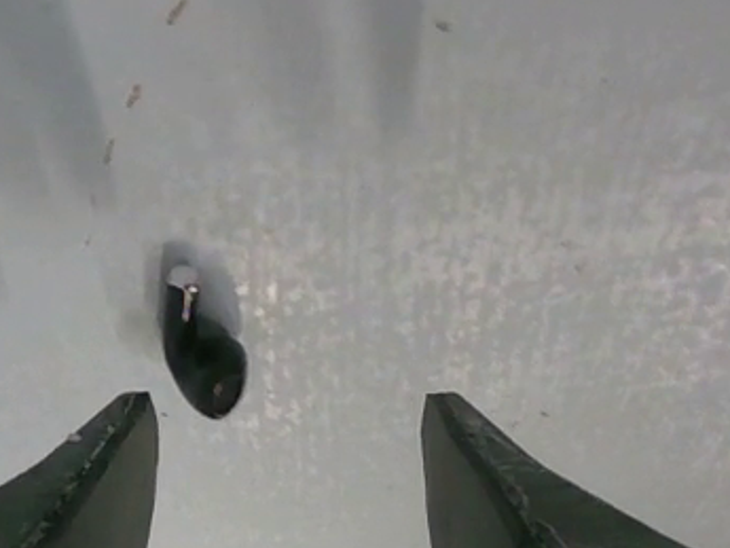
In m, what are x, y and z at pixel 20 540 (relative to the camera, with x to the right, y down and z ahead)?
(-0.033, 0.025, 0.083)

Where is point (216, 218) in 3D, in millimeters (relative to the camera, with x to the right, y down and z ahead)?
(-26, -9, 156)

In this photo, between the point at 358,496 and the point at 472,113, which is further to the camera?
the point at 358,496

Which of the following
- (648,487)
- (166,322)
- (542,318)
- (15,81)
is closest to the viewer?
(15,81)

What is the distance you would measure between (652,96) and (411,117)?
1.61 inches

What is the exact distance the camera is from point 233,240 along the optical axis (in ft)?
0.527

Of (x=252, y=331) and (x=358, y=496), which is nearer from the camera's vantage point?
(x=252, y=331)

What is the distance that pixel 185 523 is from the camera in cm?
23.0

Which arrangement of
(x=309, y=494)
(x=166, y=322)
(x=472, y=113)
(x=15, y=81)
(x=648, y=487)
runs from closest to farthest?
(x=15, y=81) < (x=472, y=113) < (x=166, y=322) < (x=309, y=494) < (x=648, y=487)

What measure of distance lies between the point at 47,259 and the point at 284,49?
0.057 metres

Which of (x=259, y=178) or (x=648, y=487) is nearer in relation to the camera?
(x=259, y=178)

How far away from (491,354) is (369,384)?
0.027 m

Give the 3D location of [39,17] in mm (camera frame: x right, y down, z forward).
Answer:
(-45, -35, 122)

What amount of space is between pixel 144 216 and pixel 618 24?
8.2 centimetres

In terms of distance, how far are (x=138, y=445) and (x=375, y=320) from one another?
0.223ft

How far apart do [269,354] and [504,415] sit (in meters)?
0.066

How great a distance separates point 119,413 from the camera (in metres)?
0.127

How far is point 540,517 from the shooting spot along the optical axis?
0.093 metres

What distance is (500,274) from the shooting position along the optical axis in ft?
0.594

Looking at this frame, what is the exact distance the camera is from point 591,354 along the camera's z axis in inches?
8.18

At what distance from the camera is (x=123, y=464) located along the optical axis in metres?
0.118

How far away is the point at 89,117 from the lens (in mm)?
136

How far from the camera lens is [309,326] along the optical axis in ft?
0.596
